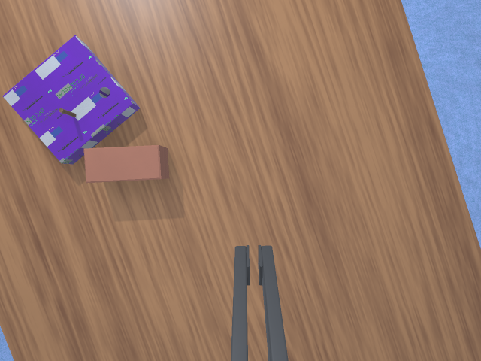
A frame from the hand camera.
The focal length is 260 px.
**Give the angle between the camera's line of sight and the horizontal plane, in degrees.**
88°

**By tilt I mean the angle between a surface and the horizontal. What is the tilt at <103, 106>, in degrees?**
0°

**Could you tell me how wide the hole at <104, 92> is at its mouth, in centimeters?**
1 centimeter

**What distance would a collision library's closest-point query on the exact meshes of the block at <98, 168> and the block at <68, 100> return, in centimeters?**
1 centimeter

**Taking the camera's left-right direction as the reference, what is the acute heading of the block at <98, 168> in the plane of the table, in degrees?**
3°

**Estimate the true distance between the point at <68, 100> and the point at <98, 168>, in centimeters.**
9 centimeters

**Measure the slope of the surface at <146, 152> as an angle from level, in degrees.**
0°

